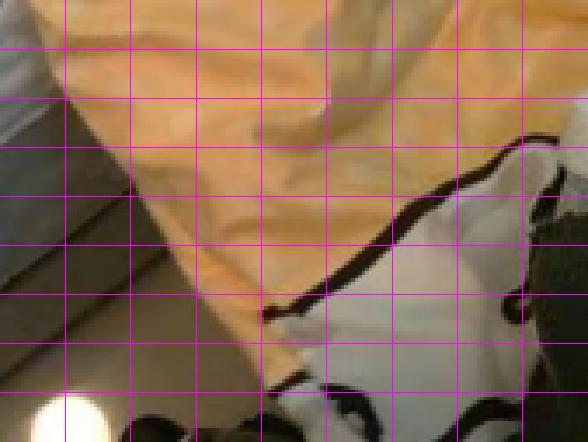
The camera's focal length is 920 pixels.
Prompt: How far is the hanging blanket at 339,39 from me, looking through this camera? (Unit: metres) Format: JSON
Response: {"estimate_m": 0.315}

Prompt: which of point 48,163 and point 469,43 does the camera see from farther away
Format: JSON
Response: {"estimate": "point 48,163"}

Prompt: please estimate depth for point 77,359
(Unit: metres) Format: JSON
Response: {"estimate_m": 0.824}

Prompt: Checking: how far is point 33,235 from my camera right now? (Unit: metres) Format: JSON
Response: {"estimate_m": 0.499}

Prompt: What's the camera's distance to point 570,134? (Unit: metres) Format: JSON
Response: {"estimate_m": 0.200}

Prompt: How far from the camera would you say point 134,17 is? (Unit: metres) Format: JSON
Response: {"estimate_m": 0.317}

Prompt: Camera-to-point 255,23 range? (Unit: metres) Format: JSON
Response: {"estimate_m": 0.314}

